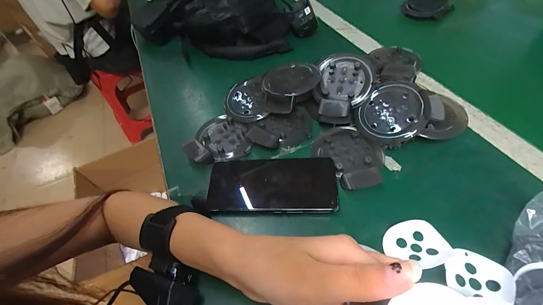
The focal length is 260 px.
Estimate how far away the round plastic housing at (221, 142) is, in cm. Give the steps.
Opposite edges: (182, 146), (252, 146)
True size across the line of sight ≈ 9.9 cm
Apparent size = 252 − 182 = 70 px
Depth = focal length × true size / apparent size = 260 × 9.9 / 70 = 36.8 cm
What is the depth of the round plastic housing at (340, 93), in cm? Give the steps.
Opposite edges: (344, 53), (344, 124)
True size across the line of sight ≈ 10.3 cm
Apparent size = 124 − 53 = 71 px
Depth = focal length × true size / apparent size = 260 × 10.3 / 71 = 37.7 cm
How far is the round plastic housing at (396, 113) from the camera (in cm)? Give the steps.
Opposite edges: (354, 113), (429, 113)
True size across the line of sight ≈ 10.0 cm
Apparent size = 429 − 354 = 75 px
Depth = focal length × true size / apparent size = 260 × 10.0 / 75 = 34.7 cm
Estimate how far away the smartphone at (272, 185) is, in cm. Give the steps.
Opposite edges: (209, 185), (337, 185)
True size across the line of sight ≈ 15.5 cm
Apparent size = 337 − 209 = 128 px
Depth = focal length × true size / apparent size = 260 × 15.5 / 128 = 31.5 cm
